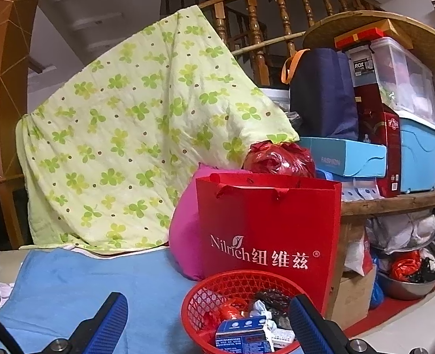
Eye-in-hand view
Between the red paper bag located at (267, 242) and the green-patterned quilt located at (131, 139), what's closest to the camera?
The red paper bag

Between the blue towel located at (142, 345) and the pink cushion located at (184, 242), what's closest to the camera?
The blue towel

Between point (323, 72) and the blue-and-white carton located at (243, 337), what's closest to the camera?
The blue-and-white carton located at (243, 337)

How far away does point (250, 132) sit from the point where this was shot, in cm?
85.5 cm

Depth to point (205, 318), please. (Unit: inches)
16.0 in

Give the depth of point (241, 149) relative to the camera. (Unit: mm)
862 mm

